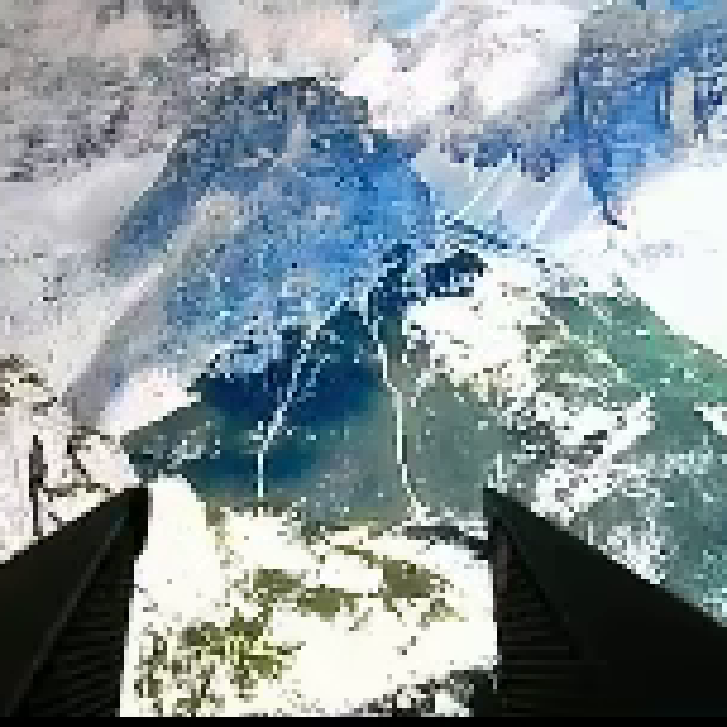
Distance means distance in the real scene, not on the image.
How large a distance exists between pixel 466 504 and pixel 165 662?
186 millimetres

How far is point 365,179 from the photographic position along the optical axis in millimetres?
620

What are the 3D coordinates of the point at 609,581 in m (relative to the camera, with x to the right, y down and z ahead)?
(0.029, 0.026, 0.133)

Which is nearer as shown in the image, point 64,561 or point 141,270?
point 64,561

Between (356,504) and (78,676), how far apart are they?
44.5cm

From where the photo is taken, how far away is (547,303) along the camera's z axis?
1.869 feet

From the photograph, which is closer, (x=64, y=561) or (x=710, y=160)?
(x=64, y=561)

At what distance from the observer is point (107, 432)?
24.87 inches

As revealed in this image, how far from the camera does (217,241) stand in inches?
25.27

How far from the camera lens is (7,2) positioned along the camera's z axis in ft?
2.436

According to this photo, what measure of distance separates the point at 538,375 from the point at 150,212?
259mm

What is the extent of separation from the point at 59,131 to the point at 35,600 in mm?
628

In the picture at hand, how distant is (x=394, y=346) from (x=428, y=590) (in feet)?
0.424

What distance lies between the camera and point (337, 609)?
56.5 cm

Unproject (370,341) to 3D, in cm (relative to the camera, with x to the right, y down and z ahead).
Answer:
(0.4, -1.2, 59.5)

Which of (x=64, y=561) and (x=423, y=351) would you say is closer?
(x=64, y=561)

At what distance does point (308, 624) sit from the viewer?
22.36 inches

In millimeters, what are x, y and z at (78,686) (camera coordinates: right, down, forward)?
(-35, 40, 133)

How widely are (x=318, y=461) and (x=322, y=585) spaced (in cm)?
6.6

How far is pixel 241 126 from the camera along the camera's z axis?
2.154ft

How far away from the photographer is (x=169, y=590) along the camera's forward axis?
1.956 ft
